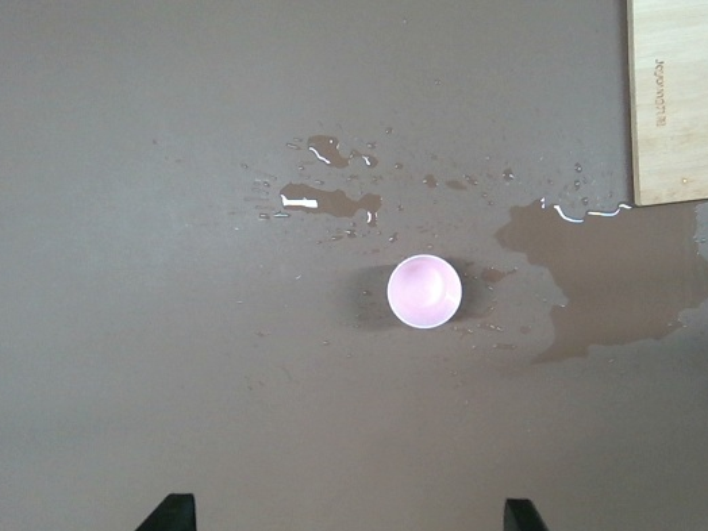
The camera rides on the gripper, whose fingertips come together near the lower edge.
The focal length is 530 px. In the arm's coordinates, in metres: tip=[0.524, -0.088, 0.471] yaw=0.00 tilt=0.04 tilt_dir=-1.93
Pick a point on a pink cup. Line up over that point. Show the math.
Pink cup: pixel (423, 291)
Where the gripper would land: (381, 330)
Error right in the picture ≈ 0.048 m
Error up in the picture ≈ 0.049 m
Picture right, in the arm's axes = (cos(yaw), sin(yaw)) = (cos(0.00), sin(0.00)) = (1.000, 0.000)
Picture up, in the arm's axes = (-sin(yaw), cos(yaw)) = (0.000, 1.000)
Move = error right × picture right + error up × picture up = 0.048 × (1.000, 0.000) + 0.049 × (0.000, 1.000) = (0.048, 0.049) m
Target = tip + move = (0.524, -0.088) + (0.048, 0.049) = (0.572, -0.039) m
Distance to move = √(0.048² + 0.049²) = 0.069 m
Already lined up (within 0.02 m)? 0.069 ≥ 0.02, so no
